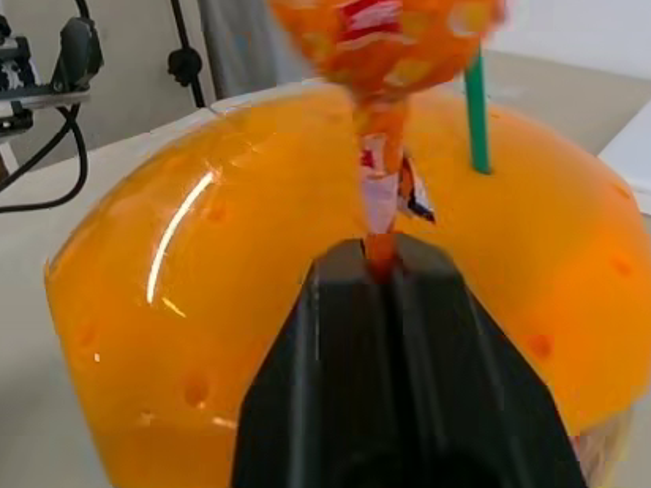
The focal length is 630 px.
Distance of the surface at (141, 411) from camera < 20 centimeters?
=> Yes
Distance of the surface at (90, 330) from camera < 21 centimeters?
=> Yes
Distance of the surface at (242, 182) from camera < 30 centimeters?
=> Yes
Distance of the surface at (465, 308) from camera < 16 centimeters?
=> Yes
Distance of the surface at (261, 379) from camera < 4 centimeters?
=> No
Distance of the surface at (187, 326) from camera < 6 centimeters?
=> No
